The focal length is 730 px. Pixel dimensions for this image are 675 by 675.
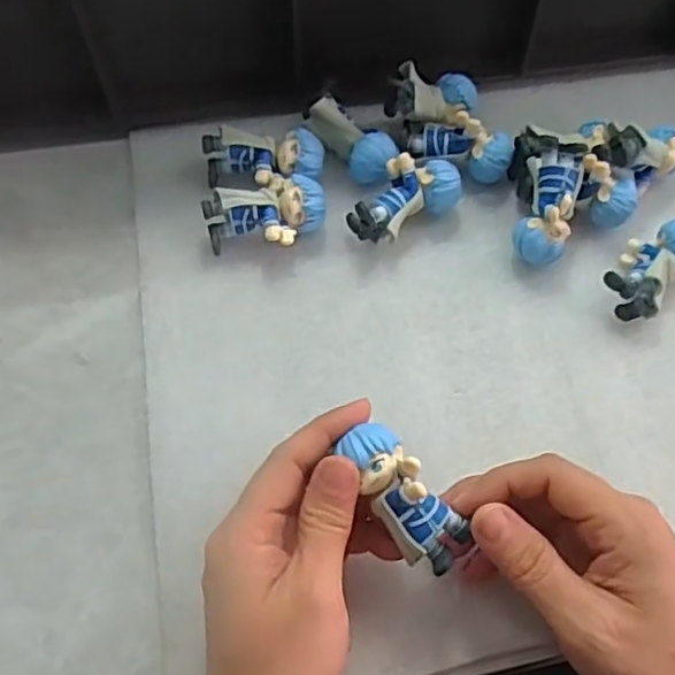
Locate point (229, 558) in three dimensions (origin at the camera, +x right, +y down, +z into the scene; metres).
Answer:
(-0.038, 0.077, 0.256)

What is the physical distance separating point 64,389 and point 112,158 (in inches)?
5.63

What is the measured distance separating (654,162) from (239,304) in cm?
23.6

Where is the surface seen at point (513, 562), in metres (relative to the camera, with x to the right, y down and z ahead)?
(0.064, 0.082, 0.262)

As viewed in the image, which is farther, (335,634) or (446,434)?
(446,434)

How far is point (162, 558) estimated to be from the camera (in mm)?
312

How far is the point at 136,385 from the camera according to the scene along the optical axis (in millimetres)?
359

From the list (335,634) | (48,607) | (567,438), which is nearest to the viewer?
(335,634)

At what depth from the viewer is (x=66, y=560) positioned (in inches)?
12.59

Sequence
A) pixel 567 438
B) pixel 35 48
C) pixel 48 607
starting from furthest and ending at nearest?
pixel 35 48
pixel 567 438
pixel 48 607

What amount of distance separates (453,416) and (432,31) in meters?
0.22

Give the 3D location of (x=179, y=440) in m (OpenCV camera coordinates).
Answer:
(-0.071, 0.047, 0.334)

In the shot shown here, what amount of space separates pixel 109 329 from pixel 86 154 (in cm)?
11.8

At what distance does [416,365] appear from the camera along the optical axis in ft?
1.18

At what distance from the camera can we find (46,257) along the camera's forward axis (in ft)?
1.30

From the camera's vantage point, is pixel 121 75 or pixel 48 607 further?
pixel 121 75

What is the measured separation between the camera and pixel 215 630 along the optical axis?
0.26 m

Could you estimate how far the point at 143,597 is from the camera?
31.3cm

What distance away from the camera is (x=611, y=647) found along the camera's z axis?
24.6 centimetres

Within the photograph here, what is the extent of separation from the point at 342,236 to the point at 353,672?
215 millimetres

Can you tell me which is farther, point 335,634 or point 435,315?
point 435,315

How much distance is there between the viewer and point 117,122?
420mm

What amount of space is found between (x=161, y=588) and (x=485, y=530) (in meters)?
0.14
